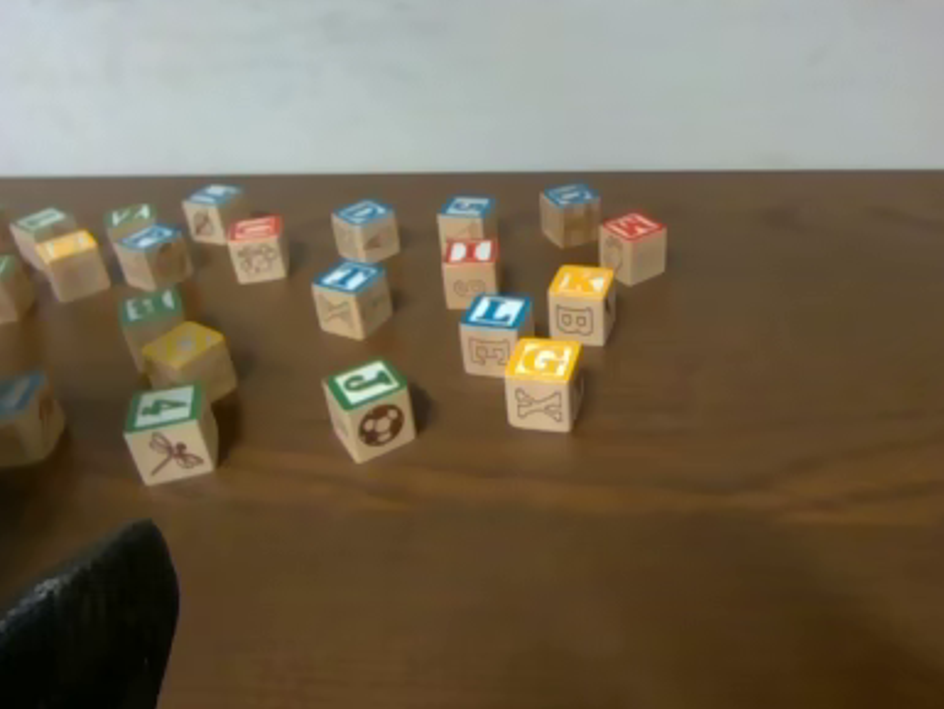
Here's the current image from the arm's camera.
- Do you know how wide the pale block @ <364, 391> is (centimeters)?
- around 3.6cm
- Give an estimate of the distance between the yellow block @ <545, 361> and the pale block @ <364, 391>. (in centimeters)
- around 8.0cm
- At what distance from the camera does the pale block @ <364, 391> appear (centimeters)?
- around 34.5cm
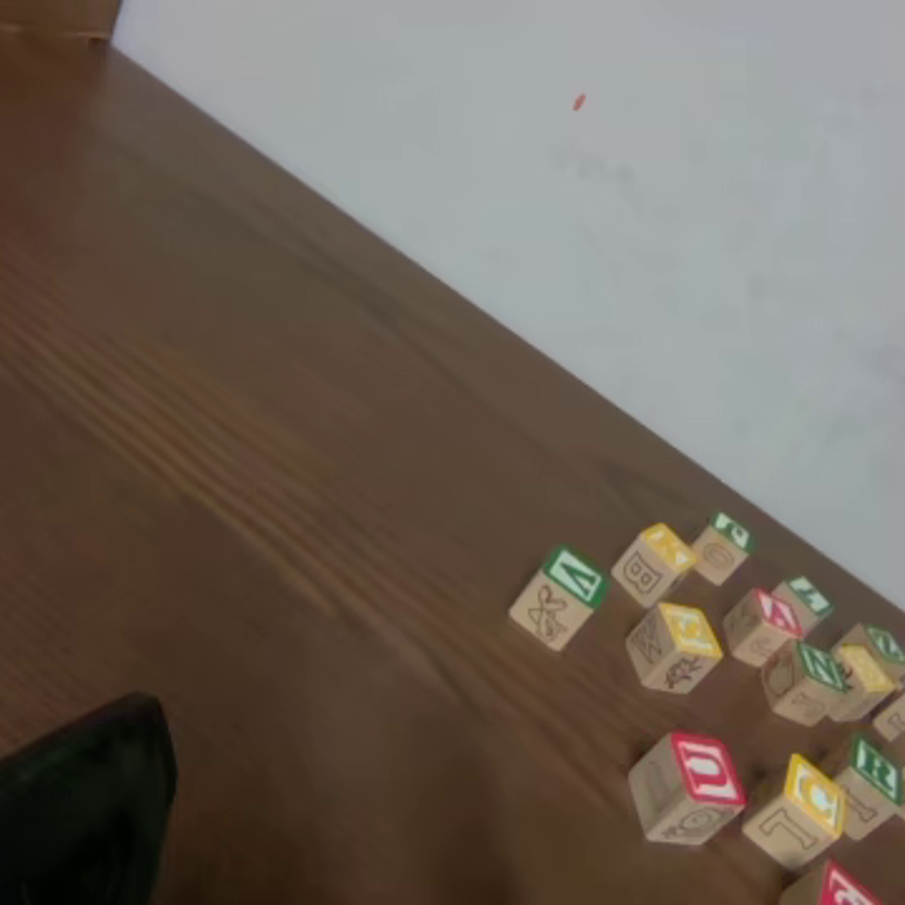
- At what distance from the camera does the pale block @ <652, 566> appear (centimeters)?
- around 43.4cm
